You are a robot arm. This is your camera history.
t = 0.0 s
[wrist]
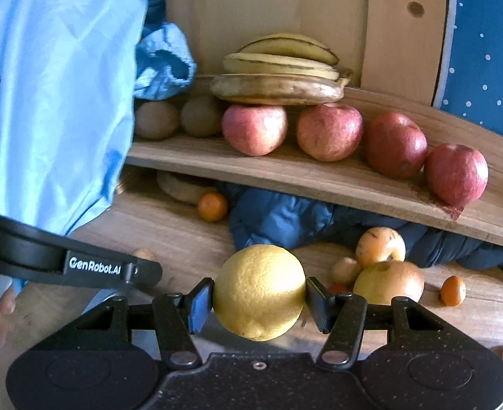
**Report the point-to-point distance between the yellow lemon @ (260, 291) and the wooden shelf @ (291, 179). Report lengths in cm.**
Between the yellow lemon @ (260, 291) and the wooden shelf @ (291, 179), the distance is 13.6 cm.

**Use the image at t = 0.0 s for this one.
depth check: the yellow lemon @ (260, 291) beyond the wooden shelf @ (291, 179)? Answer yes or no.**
No.

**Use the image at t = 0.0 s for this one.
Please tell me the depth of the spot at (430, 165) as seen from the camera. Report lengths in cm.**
The distance between the lens and the spot at (430, 165) is 19.8 cm.

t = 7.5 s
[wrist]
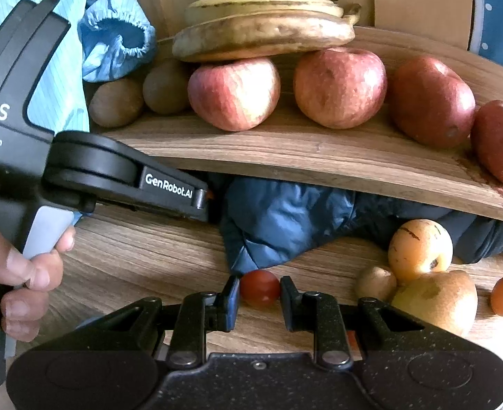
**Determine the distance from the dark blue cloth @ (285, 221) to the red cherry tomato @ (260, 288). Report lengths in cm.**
The dark blue cloth @ (285, 221) and the red cherry tomato @ (260, 288) are 5.3 cm apart.

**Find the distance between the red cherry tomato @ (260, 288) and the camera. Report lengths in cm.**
By my estimate, the red cherry tomato @ (260, 288) is 13.1 cm from the camera.

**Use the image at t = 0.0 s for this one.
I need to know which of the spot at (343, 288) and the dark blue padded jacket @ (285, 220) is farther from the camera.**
Of the pair the spot at (343, 288) and the dark blue padded jacket @ (285, 220), the one farther out is the dark blue padded jacket @ (285, 220).

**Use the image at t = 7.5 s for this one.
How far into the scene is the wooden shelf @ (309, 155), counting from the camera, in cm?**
The estimated depth of the wooden shelf @ (309, 155) from the camera is 15.7 cm.

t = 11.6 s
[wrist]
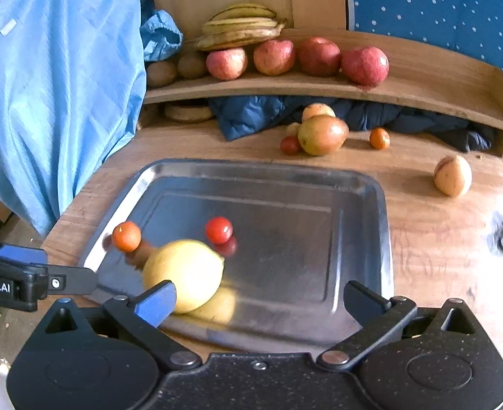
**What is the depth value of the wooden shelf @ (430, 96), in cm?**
The estimated depth of the wooden shelf @ (430, 96) from the camera is 28.9 cm.

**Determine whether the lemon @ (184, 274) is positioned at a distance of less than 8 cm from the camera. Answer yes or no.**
No.

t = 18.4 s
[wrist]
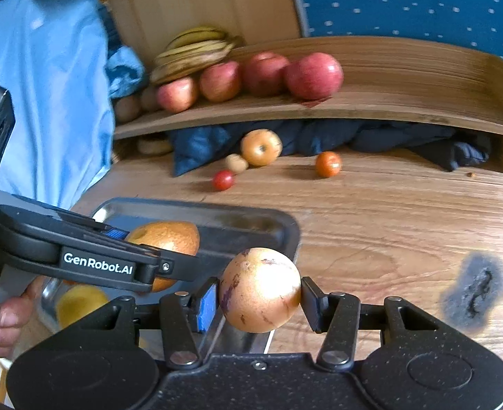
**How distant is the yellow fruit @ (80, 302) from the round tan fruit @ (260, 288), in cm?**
The yellow fruit @ (80, 302) lies at a distance from the round tan fruit @ (260, 288) of about 16.8 cm.

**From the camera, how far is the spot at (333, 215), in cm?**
The spot at (333, 215) lies at roughly 24.2 cm from the camera.

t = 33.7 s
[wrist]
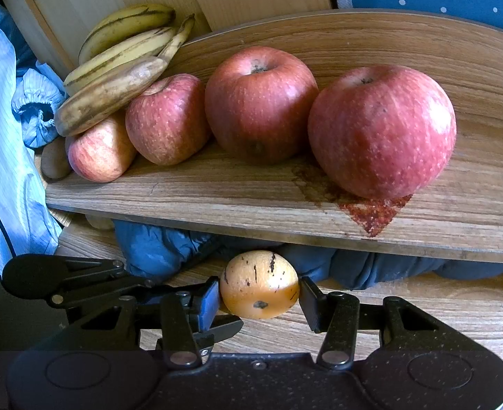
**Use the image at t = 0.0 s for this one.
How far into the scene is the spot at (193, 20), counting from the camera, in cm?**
Seen from the camera, the spot at (193, 20) lies at a depth of 27.3 cm.

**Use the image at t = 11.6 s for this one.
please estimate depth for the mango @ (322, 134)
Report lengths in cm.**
From the lens, the mango @ (322, 134) is about 28.6 cm away.

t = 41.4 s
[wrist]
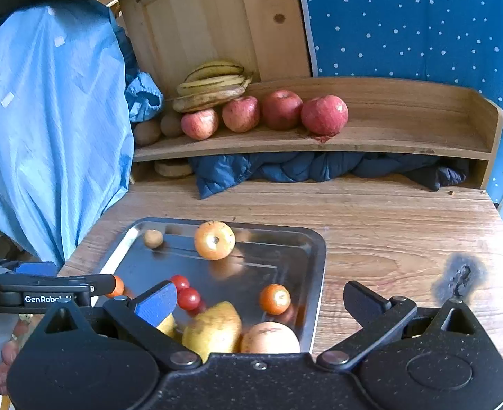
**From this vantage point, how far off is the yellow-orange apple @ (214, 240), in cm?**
In camera coordinates, the yellow-orange apple @ (214, 240) has a depth of 29.2 cm.

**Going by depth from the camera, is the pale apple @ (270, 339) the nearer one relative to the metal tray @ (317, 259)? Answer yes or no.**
Yes.

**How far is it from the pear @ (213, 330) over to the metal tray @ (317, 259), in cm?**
The distance of the pear @ (213, 330) from the metal tray @ (317, 259) is about 13.4 cm.

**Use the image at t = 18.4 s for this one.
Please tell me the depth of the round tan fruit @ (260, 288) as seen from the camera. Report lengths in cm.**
The z-distance from the camera to the round tan fruit @ (260, 288) is 11.6 cm.

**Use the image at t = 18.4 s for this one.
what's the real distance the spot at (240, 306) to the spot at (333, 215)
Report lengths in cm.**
The distance separating the spot at (240, 306) and the spot at (333, 215) is roughly 15.6 cm.

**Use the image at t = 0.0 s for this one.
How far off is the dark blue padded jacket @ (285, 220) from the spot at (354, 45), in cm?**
The dark blue padded jacket @ (285, 220) lies at a distance from the spot at (354, 45) of about 21.0 cm.

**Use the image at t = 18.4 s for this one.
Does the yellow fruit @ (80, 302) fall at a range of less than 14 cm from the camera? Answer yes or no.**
No.

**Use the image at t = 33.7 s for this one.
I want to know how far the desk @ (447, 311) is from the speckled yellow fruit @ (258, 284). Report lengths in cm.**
As the crow flies, the desk @ (447, 311) to the speckled yellow fruit @ (258, 284) is 12.6 cm.

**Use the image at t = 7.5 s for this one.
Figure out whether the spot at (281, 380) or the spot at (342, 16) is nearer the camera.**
In the depth comparison of the spot at (342, 16) and the spot at (281, 380), the closer one is the spot at (281, 380).

